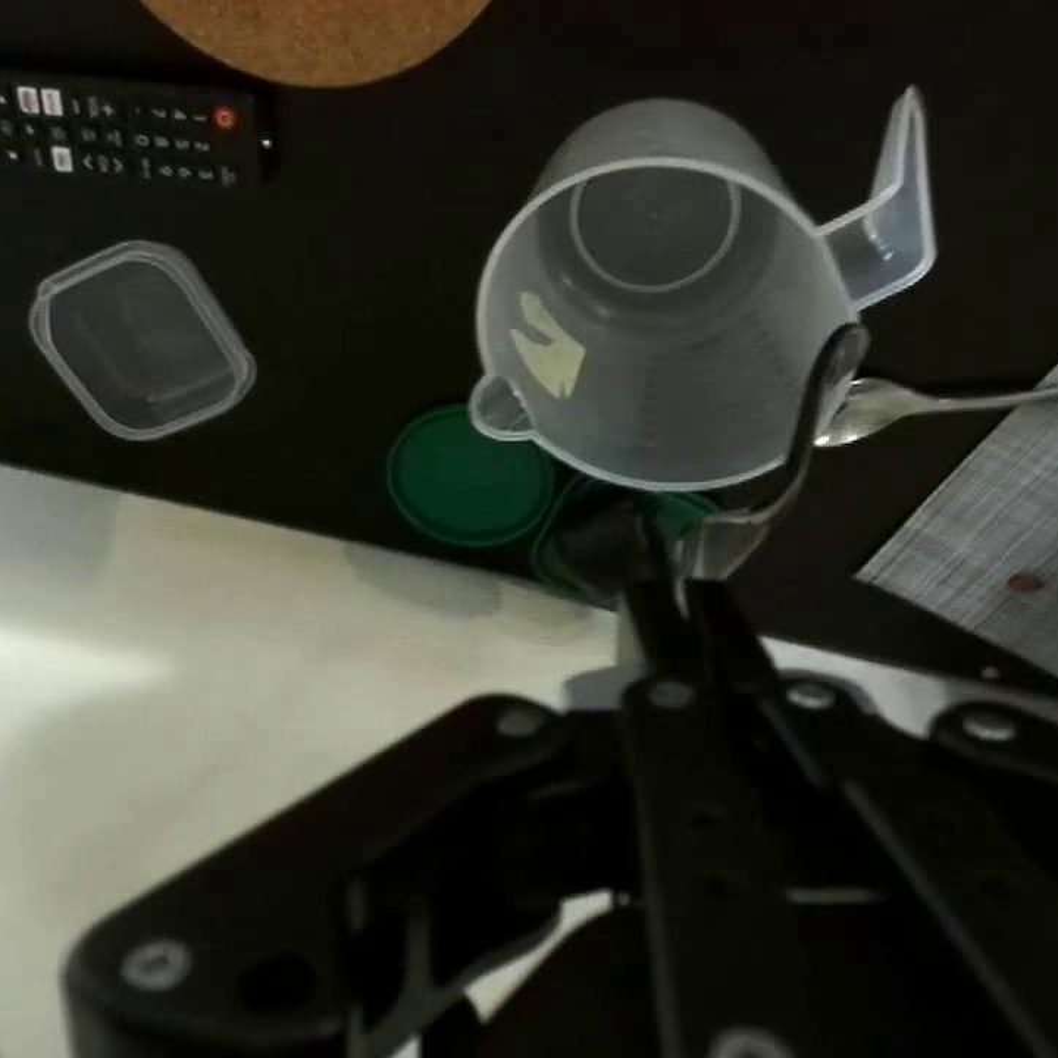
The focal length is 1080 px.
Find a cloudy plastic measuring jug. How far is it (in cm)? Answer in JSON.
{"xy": [675, 291], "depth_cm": 49.2}
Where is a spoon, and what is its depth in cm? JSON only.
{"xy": [883, 401], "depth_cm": 51.1}
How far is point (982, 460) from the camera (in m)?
0.53
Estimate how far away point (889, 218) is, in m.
0.36
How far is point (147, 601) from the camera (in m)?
0.55
